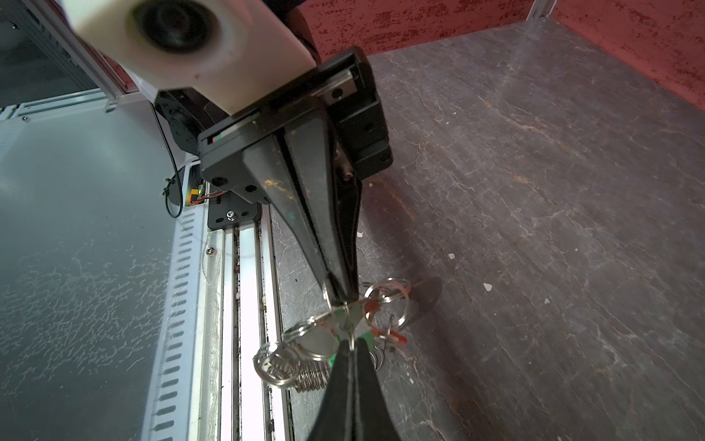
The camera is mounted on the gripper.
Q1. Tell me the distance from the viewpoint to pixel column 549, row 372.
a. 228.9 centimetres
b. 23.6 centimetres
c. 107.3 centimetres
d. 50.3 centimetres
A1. b

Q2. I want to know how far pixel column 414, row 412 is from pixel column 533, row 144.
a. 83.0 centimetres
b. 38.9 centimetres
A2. b

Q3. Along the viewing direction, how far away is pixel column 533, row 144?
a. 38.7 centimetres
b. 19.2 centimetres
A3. a

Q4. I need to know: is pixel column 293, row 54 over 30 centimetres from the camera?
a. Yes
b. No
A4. b

